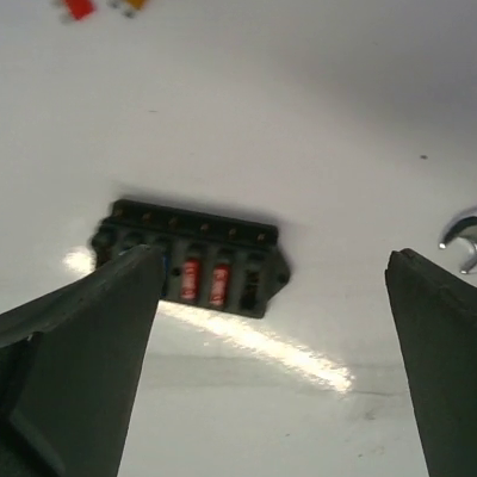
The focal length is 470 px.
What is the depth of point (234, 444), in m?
0.286
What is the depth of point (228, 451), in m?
0.287
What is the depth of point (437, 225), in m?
0.252
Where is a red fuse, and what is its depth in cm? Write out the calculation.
Pixel: (221, 278)
Edges: (216, 307), (222, 263)
Span in the image = √((222 − 216)² + (307 − 263)²) = 44 px
True span ≈ 2.2 cm
Distance = focal length × true span / span in the image = 470 × 2.2 / 44 = 23.5 cm
